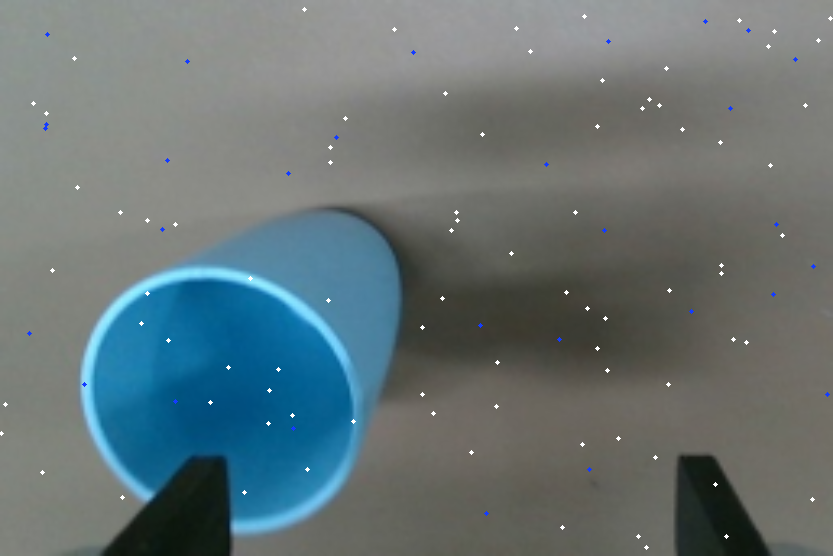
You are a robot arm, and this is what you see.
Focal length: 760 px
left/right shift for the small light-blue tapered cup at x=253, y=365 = Left by 3.2 inches
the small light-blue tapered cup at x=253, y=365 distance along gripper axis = 4.5 inches
